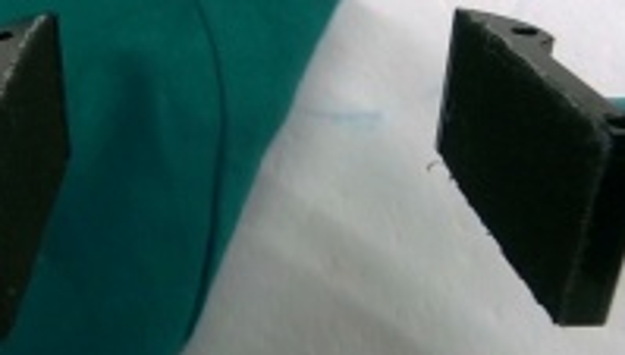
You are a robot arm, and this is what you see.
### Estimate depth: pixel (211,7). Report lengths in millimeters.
About 128 mm from the camera.

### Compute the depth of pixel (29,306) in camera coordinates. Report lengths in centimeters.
Maybe 10.8 cm.

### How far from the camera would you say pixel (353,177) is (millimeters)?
I'd say 132 mm.

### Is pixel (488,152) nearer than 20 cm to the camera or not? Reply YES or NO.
YES.

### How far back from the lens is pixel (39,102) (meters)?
About 0.091 m from the camera.

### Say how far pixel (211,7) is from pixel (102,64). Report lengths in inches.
About 0.9 in apart.

